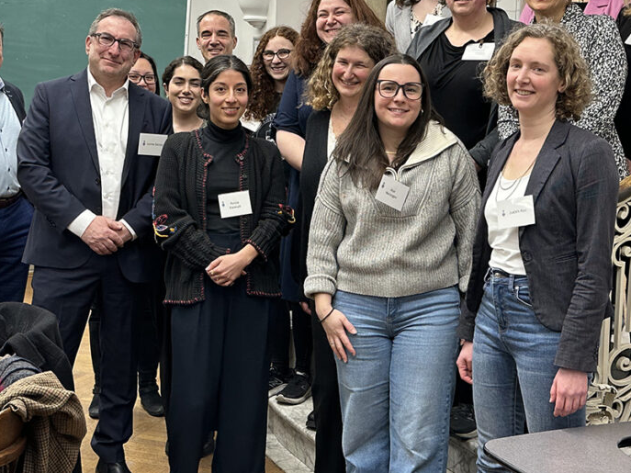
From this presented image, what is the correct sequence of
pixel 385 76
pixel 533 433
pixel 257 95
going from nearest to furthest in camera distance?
pixel 533 433 → pixel 385 76 → pixel 257 95

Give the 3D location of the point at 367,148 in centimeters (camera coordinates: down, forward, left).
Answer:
(-24, 251, -14)

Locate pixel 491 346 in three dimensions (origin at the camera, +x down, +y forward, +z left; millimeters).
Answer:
(277, 2350, -444)

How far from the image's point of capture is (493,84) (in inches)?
90.5

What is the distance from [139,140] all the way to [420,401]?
146 centimetres

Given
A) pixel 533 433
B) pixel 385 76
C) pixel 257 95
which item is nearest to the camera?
pixel 533 433

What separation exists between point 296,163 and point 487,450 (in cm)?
148

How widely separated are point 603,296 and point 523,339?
0.22 m

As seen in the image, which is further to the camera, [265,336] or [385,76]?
[265,336]

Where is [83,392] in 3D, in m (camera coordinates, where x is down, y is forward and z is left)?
(0.75, 4.54, 1.13)

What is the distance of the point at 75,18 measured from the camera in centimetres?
656

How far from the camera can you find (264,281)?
120 inches

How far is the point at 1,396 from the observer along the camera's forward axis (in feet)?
6.37

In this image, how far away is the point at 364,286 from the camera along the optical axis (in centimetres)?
250

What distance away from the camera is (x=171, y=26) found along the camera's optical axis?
6229mm

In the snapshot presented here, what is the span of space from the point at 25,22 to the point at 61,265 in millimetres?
3886

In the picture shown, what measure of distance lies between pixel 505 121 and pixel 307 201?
69 centimetres

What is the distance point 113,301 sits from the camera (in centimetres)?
332

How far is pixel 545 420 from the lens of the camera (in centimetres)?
226

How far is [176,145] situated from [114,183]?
39cm

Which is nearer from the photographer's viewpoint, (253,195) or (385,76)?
(385,76)

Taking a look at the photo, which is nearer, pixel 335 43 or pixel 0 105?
pixel 335 43

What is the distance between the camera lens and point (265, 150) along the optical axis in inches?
122
